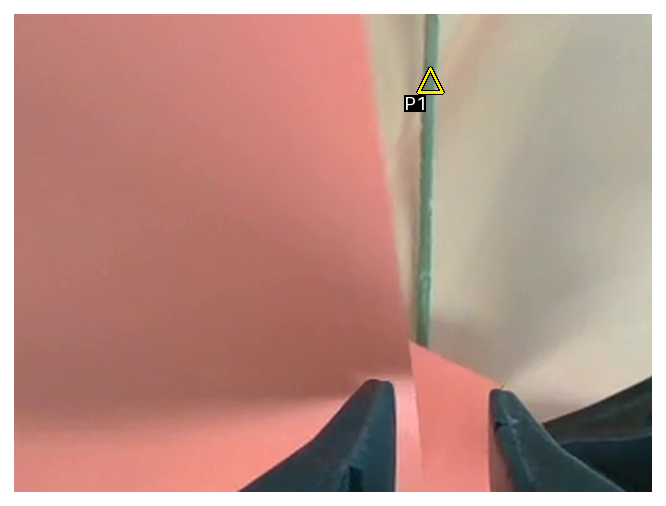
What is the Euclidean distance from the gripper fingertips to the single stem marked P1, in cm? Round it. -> 17 cm
